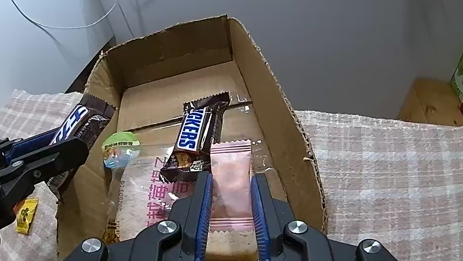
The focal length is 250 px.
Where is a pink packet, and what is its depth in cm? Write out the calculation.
Location: (232, 156)
Opposite edges: (229, 141), (231, 230)
Apparent size = sqrt((231 - 229)^2 + (230 - 141)^2) = 89 px
True size ≈ 4.7 cm
Distance from the camera = focal length * true size / apparent size = 250 * 4.7 / 89 = 13.2 cm
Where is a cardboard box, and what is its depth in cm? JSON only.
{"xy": [148, 77], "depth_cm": 30.1}
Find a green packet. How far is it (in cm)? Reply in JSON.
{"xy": [121, 147], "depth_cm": 19.2}
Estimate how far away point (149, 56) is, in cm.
28.7
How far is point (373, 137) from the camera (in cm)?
20.8
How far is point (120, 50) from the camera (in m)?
0.271
